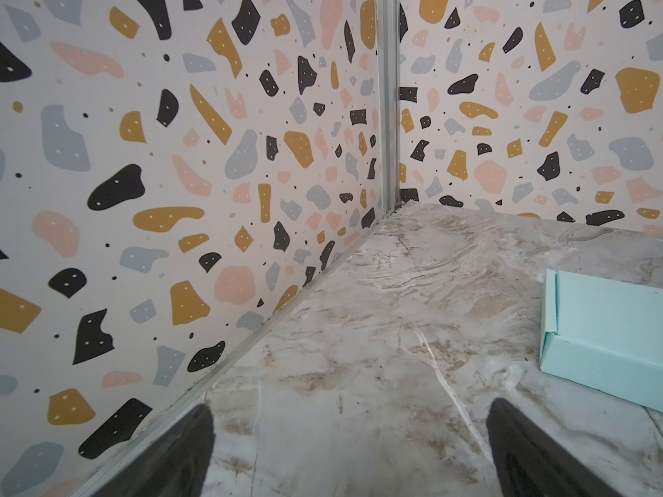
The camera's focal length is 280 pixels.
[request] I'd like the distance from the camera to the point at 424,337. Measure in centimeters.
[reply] 29.2
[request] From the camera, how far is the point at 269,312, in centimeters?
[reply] 42.8
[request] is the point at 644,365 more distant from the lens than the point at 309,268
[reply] No
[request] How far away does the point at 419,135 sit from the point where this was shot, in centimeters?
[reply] 56.9
